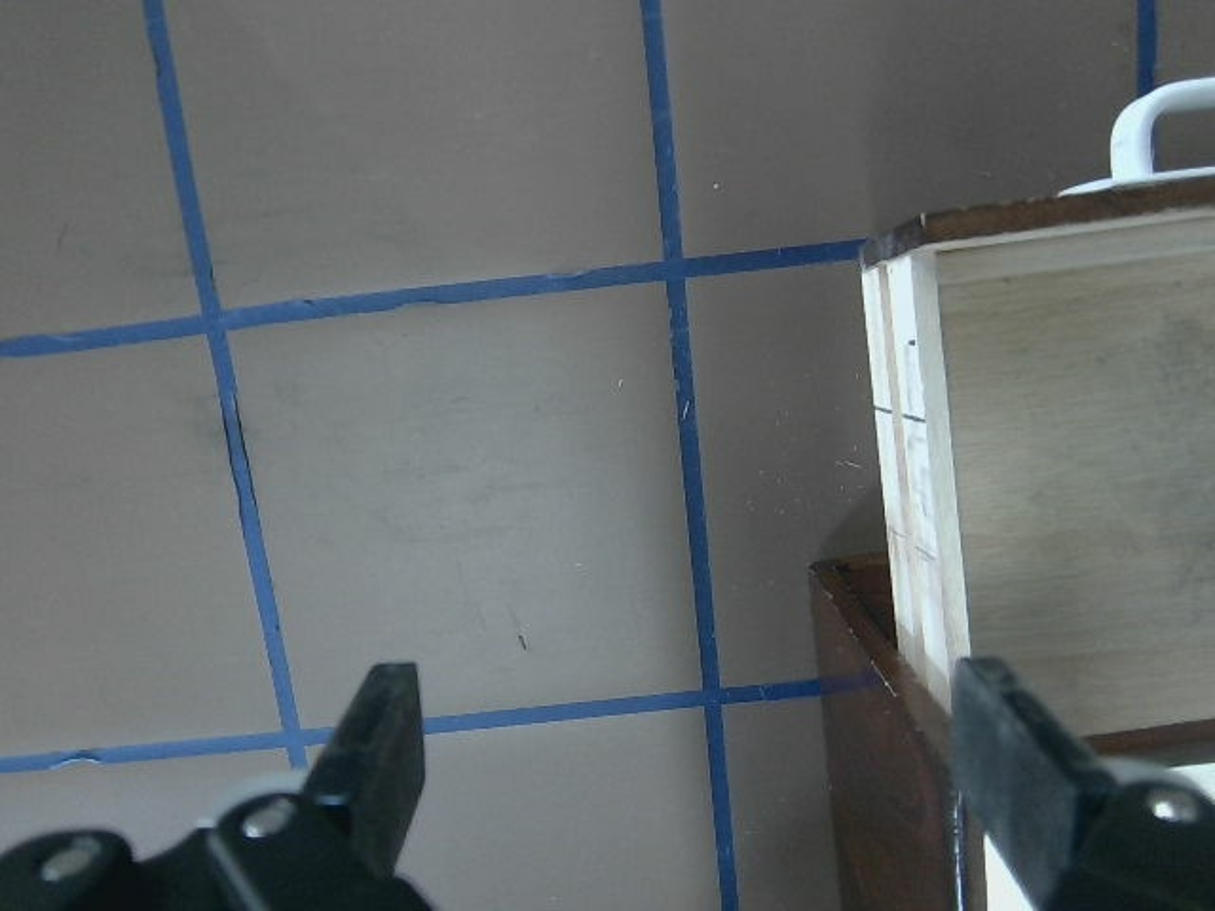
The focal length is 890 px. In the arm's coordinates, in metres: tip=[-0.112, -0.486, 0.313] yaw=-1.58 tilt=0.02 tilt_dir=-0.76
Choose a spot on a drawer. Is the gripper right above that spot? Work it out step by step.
Drawer: pixel (1028, 475)
Spot straight below the gripper: (648, 416)
Offset right in the picture ≈ 0.144 m
Offset up in the picture ≈ -0.008 m
Picture right, in the arm's axes = (cos(yaw), sin(yaw)) = (cos(-1.58), sin(-1.58)) = (-0.009, -1.000)
Picture up, in the arm's axes = (-sin(yaw), cos(yaw)) = (1.000, -0.009)
Move = offset right × picture right + offset up × picture up = 0.144 × (-0.009, -1.000) + (-0.008) × (1.000, -0.009) = (-0.009, -0.144) m
Target = tip + move = (-0.112, -0.486) + (-0.009, -0.144) = (-0.121, -0.630) m
Distance to move = √((-0.009)² + (-0.144)²) = 0.144 m
Lined up (within 0.02 m)? 0.144 ≥ 0.02, so no
